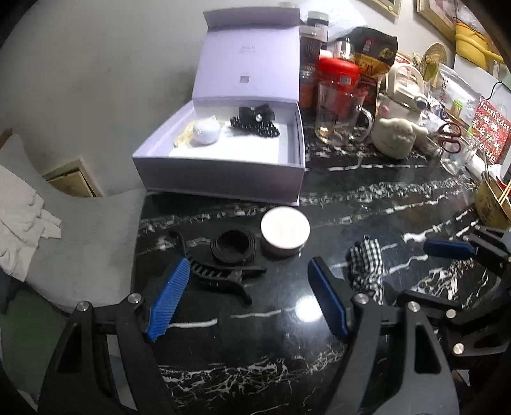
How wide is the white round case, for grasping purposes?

Roughly 50 millimeters.

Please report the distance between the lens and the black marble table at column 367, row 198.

Roughly 251 millimeters.

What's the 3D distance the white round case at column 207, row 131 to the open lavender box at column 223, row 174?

Roughly 133 millimeters.

